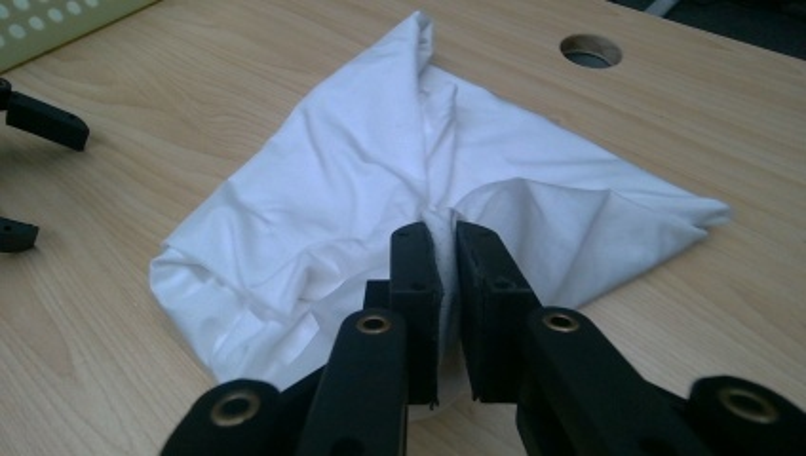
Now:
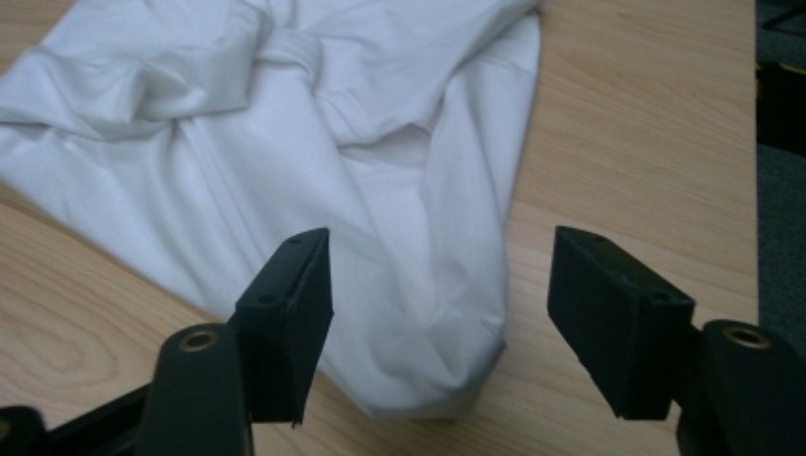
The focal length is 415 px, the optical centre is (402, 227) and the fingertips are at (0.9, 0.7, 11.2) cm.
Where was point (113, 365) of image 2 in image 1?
out of view
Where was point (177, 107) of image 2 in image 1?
[328, 290]
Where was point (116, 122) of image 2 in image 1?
[279, 310]
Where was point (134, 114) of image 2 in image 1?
[295, 302]
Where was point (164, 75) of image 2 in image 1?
[325, 268]
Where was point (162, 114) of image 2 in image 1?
[315, 296]
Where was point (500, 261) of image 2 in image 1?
out of view
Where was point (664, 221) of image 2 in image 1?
out of view
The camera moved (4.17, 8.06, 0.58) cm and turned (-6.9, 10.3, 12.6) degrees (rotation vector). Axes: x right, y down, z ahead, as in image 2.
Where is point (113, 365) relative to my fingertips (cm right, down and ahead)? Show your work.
In image 1: out of view, so can't triangulate
Depth by eye: about 14.9 cm
Right of the camera = (x - centre x) * depth / focal length = (113 - 402) * 14.9 / 415 = -10.4 cm
Down from the camera = (y - centre y) * depth / focal length = (365 - 227) * 14.9 / 415 = 5.0 cm
Offset = (right, down, depth) - fingertips = (-10.4, 5.0, 14.9) - (0.9, 0.7, 11.2) = (-11.3, 4.3, 3.7) cm
If I closed now, would that point be between the fingertips? no
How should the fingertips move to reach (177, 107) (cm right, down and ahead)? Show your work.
In image 1: (328, 290)
Lens distortion: small
With the camera's turn undone = (328, 290) rotated by (6.9, -10.3, -12.6) degrees = (261, 265)
Disparity in y = 265 - 107 = 158 px
Pixels from centre = 265 - 227 = 38 px
Depth = (focal length * move down - pixels from centre * move ahead) / disparity = (415 * 8.06 - 38 * 0.58) / 158 = (3344.9 - 22.04) / 158 = 3322.86 / 158 = 21.0 cm
Right of the camera: about -11.5 cm
Down from the camera: about -6.2 cm
Offset = (right, down, depth) - fingertips = (-11.5, -6.2, 21.0) - (0.9, 0.7, 11.2) = (-12.4, -6.9, 9.8) cm
If I closed now, would that point be between the fingertips? no
